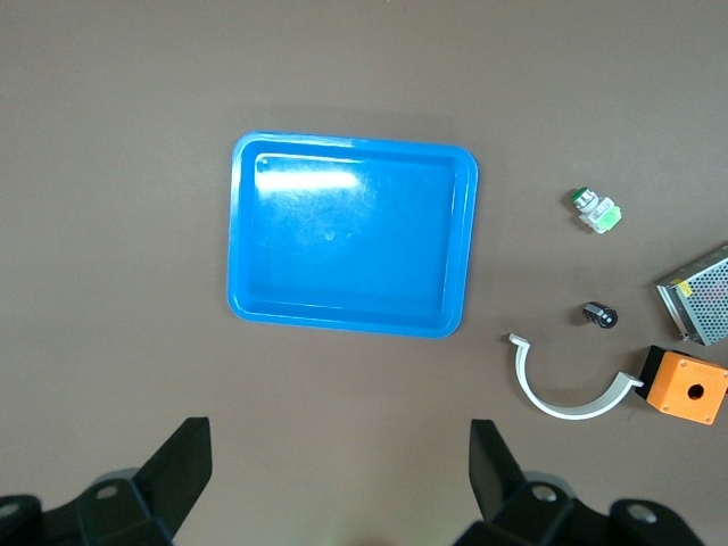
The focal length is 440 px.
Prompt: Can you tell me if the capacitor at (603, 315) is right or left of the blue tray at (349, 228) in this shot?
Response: right

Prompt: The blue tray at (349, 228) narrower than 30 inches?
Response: Yes.

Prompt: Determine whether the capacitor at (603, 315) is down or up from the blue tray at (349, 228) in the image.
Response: down

